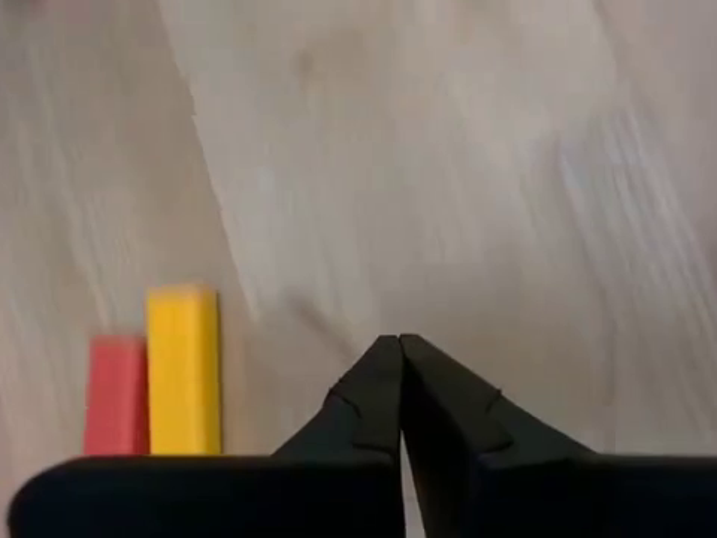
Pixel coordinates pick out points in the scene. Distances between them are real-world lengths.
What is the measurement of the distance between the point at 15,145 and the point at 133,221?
0.271ft

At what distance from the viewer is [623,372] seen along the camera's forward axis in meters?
0.137

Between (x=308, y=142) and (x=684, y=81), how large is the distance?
4.56 inches

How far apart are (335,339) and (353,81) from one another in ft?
0.295

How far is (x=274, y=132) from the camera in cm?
17.7

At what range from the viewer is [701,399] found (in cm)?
13.0

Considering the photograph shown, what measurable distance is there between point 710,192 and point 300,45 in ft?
0.455

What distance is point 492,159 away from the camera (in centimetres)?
15.1

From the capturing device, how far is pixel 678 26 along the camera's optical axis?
0.135 meters

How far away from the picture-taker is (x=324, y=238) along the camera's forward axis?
169mm

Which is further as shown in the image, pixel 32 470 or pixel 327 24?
pixel 32 470

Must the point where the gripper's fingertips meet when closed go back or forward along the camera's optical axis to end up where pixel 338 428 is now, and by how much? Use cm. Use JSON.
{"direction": "back", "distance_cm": 4.6}

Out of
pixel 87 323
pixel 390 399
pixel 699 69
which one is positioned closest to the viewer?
pixel 390 399

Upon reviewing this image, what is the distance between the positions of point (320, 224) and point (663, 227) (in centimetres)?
10.5

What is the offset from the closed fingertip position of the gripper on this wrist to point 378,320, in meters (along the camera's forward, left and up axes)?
(0.053, 0.003, 0.002)

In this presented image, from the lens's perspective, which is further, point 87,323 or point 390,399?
point 87,323

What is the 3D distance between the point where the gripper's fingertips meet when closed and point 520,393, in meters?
0.057

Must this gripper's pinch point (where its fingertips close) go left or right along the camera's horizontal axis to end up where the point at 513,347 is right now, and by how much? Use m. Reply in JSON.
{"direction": "right", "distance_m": 0.038}

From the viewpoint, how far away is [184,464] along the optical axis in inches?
1.33

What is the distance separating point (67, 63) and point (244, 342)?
0.502 feet

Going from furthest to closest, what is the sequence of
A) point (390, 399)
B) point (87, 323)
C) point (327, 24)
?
point (87, 323) → point (327, 24) → point (390, 399)

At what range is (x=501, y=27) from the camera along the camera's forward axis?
0.151 meters

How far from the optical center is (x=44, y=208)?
217 mm

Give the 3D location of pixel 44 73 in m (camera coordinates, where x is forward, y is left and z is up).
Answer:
(0.219, 0.145, 0.090)

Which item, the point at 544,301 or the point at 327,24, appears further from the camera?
the point at 327,24

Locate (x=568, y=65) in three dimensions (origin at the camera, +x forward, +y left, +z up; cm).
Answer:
(14.4, -6.3, 6.1)

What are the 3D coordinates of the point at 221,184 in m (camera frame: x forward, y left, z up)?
(0.185, 0.052, 0.032)
